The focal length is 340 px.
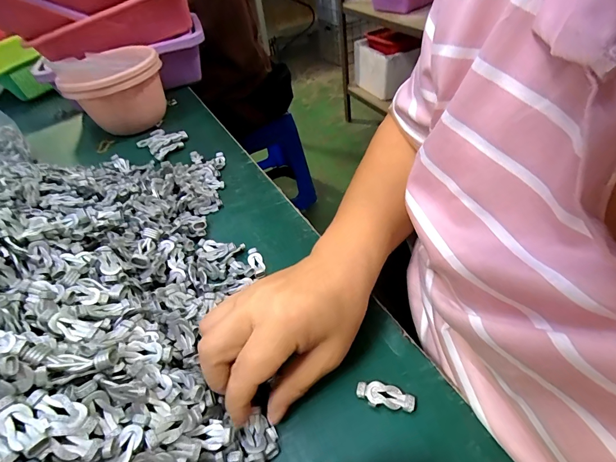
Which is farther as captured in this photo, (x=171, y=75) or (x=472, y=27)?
(x=171, y=75)

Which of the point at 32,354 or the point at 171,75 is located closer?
the point at 32,354

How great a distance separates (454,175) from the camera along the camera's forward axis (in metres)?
0.206

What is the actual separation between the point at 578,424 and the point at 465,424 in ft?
0.245

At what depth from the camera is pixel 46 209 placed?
0.330 m

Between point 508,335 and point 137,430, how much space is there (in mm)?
201

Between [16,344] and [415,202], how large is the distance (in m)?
0.261

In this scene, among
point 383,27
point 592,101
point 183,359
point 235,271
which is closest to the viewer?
point 592,101

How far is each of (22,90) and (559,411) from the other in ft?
3.560

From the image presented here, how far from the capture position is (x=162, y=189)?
1.222 ft

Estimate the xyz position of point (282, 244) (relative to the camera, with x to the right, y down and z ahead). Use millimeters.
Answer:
(-26, 14, 344)

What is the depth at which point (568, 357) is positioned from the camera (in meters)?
0.135

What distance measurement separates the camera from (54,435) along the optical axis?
16.6 centimetres

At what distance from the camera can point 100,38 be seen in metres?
0.566

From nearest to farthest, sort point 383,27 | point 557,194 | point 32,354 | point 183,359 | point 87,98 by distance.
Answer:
1. point 557,194
2. point 32,354
3. point 183,359
4. point 87,98
5. point 383,27

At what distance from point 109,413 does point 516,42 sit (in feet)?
0.951

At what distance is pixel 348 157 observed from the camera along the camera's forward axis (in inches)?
60.29

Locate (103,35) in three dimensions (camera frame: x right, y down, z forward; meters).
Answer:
(-0.340, -0.326, 0.561)

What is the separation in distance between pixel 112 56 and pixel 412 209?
51.2 cm

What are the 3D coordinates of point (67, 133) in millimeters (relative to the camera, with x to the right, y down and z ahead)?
(-444, -180, 623)

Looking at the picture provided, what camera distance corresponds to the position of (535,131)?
0.169 m

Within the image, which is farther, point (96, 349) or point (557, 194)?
point (96, 349)

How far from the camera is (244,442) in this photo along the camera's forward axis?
213mm
